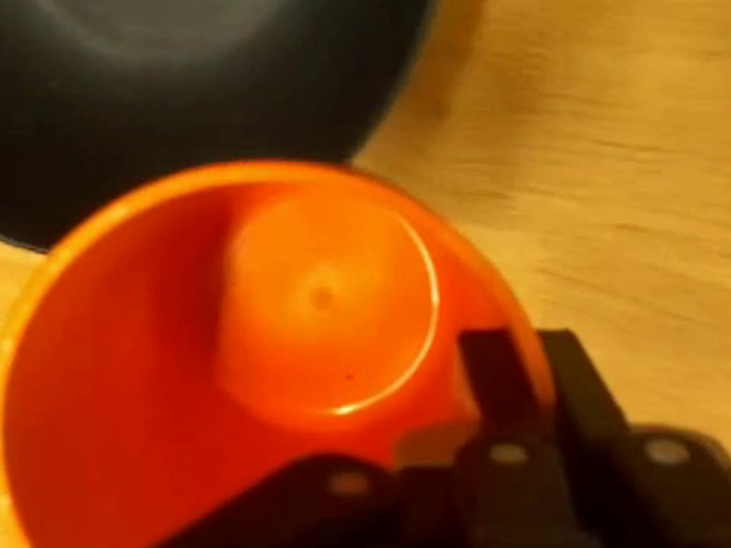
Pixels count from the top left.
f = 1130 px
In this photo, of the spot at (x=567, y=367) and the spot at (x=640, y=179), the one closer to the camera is the spot at (x=567, y=367).
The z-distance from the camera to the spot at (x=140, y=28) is 12.9 inches.
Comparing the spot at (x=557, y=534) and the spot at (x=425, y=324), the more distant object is the spot at (x=425, y=324).
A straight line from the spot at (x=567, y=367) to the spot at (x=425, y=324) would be 2.3 inches long.
